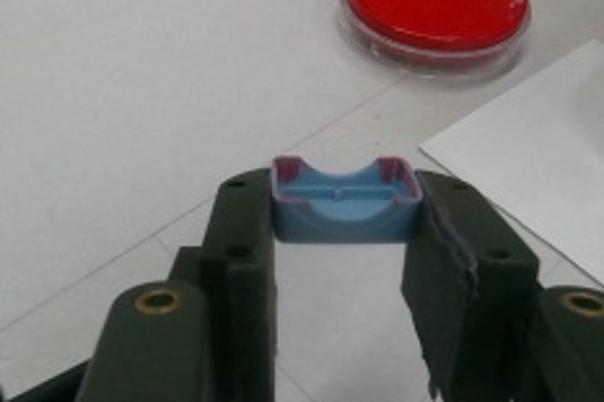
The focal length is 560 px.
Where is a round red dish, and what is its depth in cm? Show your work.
Pixel: (439, 6)
Opposite edges: (348, 6), (527, 6)
Size in pixels = 527 - 348 = 179 px
True size ≈ 7.4 cm
Depth = focal length × true size / size in pixels = 560 × 7.4 / 179 = 23.2 cm
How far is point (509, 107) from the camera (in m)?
0.212
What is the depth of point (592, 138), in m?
0.205
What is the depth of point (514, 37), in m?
0.219
